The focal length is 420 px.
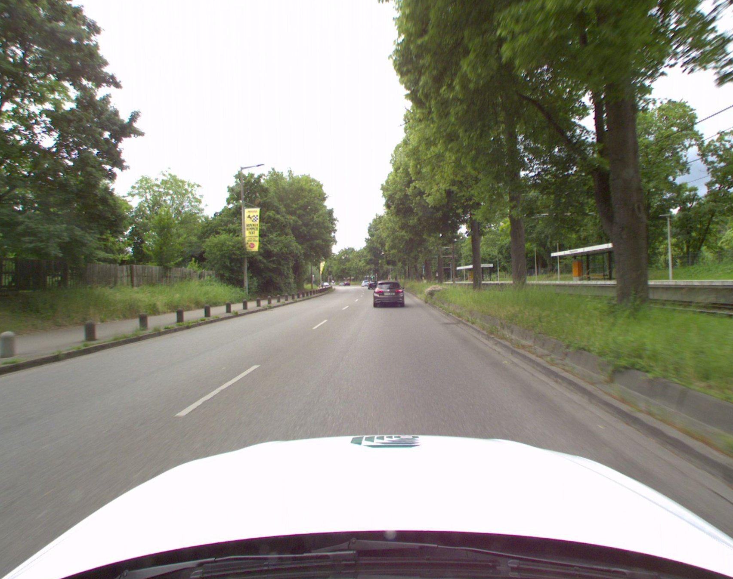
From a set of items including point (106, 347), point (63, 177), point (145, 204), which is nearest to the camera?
point (106, 347)

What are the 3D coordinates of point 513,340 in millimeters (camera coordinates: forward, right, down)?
(9227, 3268, 1103)

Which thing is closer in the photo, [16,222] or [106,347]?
[106,347]

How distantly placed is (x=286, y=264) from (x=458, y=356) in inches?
1341

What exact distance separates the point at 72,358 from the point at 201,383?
5565mm

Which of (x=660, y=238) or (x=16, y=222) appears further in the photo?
(x=660, y=238)

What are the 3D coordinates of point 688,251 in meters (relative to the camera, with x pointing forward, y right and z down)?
(36.77, 29.11, -3.40)

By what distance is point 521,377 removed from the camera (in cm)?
645

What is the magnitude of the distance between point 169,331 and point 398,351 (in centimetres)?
933

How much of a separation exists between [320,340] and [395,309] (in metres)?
10.8

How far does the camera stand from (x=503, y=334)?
948cm

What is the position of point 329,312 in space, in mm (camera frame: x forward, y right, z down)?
(20359, -1787, 1117)

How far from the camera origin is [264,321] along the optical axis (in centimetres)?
1745

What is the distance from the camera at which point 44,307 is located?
50.7ft

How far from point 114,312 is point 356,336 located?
1238 centimetres

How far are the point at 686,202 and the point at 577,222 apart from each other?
34.4 meters

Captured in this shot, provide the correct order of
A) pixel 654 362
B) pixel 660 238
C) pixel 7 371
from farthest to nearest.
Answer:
pixel 660 238, pixel 7 371, pixel 654 362

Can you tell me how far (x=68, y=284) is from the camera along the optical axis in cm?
1852

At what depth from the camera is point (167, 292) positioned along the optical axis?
24.3 metres

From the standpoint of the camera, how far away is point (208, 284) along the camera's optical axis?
29.9 m

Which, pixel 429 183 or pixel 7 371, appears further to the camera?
pixel 429 183

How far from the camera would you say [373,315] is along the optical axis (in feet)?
60.5

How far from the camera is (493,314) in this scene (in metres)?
12.0
